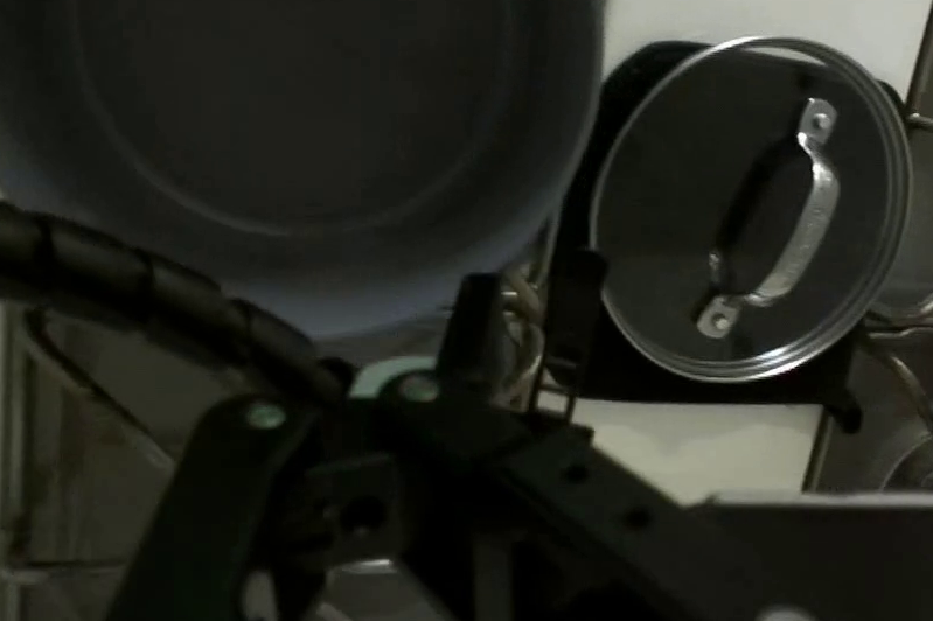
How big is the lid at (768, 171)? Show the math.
Physical size ≈ 16.9 cm
Opposite edges: (670, 369), (830, 49)
Apparent size = √((830 − 670)² + (369 − 49)²) = 358 px
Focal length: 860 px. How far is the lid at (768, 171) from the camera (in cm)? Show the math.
Distance = focal length × physical size ÷ apparent size = 860 × 16.9 ÷ 358 = 40.6 cm
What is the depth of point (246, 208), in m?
0.319
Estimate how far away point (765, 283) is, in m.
0.381
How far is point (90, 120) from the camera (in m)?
0.279
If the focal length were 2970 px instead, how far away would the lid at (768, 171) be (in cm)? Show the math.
Distance = focal length × physical size ÷ apparent size = 2970 × 16.9 ÷ 358 = 140.2 cm
